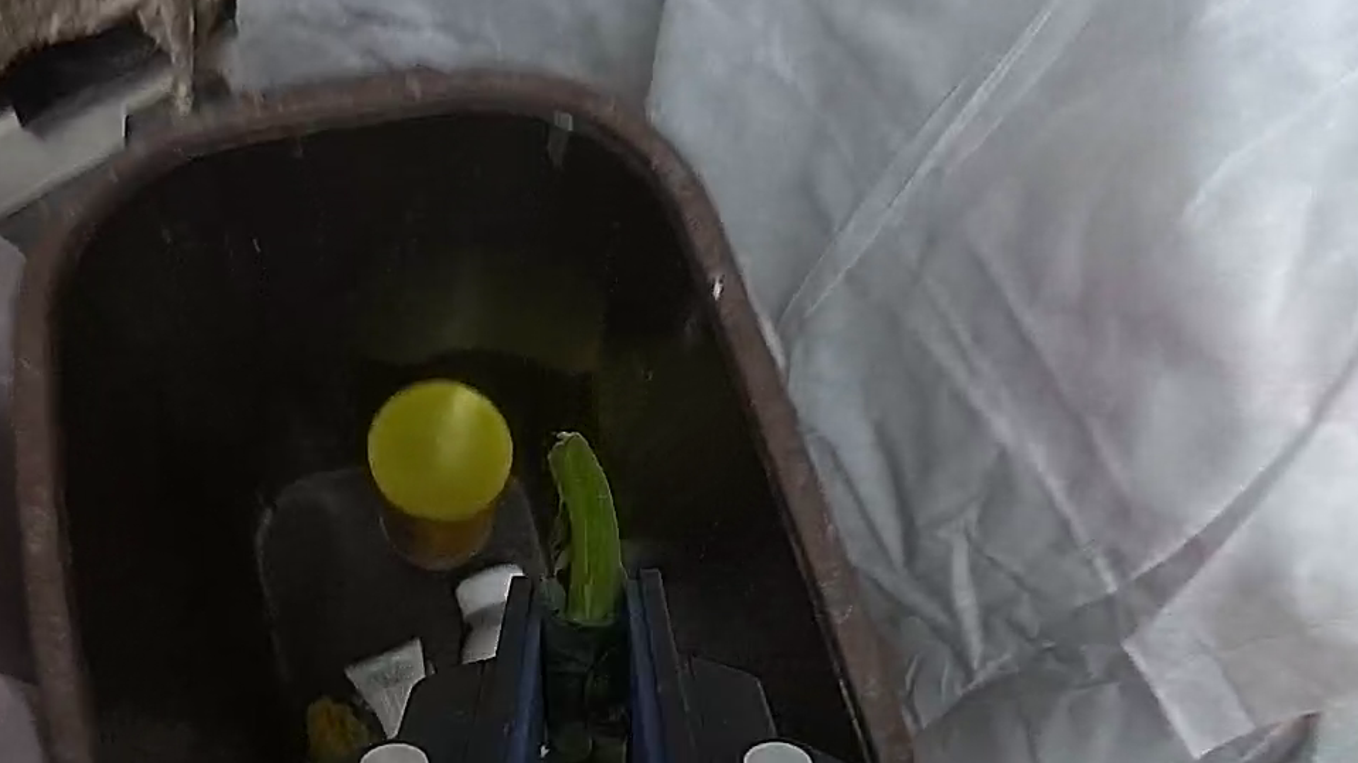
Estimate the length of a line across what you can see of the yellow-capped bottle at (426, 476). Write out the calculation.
Actual size: about 7.1 cm
Edges: (376, 493), (513, 448)
Apparent size = sqrt((513 - 376)^2 + (493 - 448)^2) = 144 px
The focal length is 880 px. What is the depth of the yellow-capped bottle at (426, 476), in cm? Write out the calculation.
Depth = focal length * actual size / apparent size = 880 * 7.1 / 144 = 43.4 cm
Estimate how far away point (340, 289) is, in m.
0.34
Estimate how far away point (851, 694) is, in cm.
22.0
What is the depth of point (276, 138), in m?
0.26
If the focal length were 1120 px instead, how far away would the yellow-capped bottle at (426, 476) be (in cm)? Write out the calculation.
Depth = focal length * actual size / apparent size = 1120 * 7.1 / 144 = 55.2 cm
